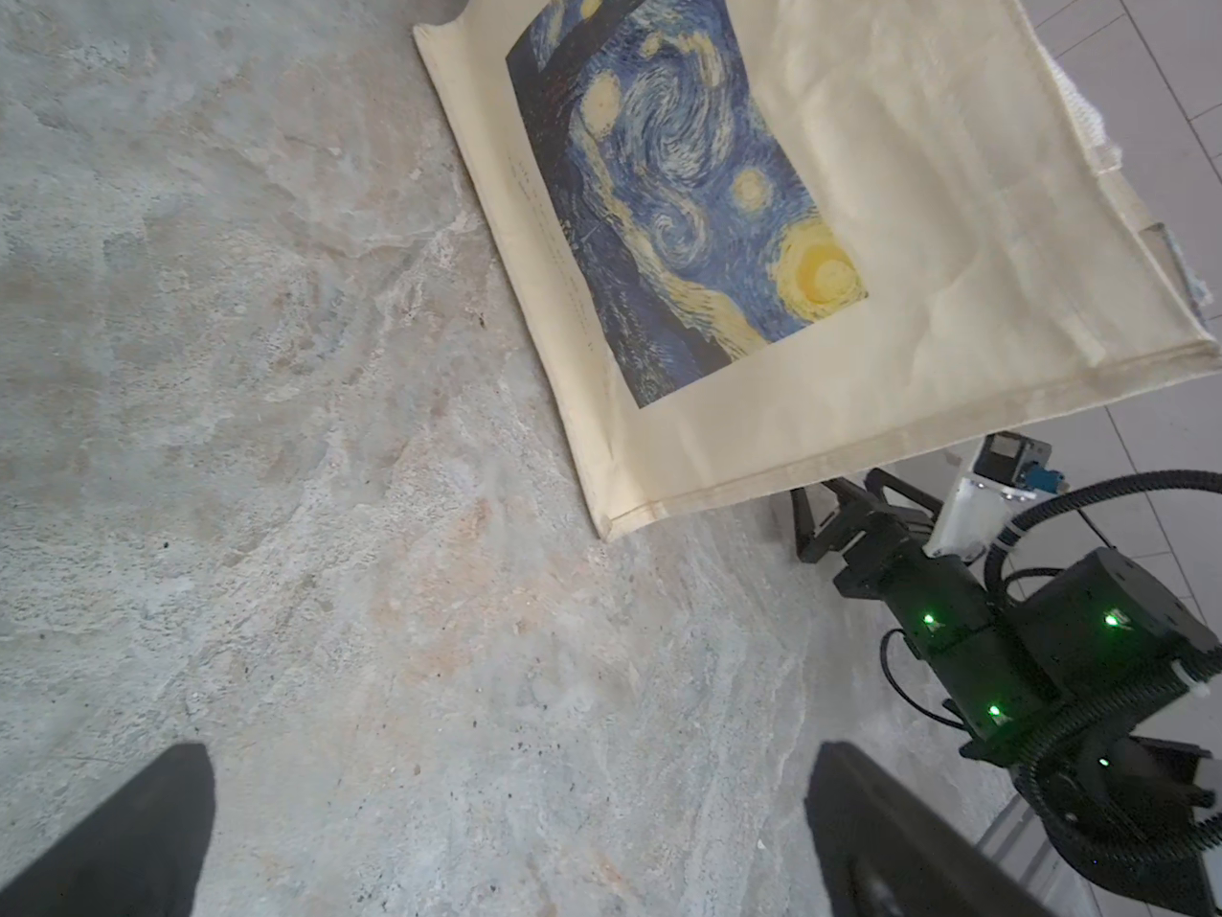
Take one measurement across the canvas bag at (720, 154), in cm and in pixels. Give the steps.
True span ≈ 27.4 cm
Edges: (495, 238), (1034, 39)
Span in the image = √((1034 − 495)² + (238 − 39)²) = 575 px
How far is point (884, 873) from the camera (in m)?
0.075
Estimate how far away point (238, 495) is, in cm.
28.2
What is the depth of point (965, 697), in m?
0.402
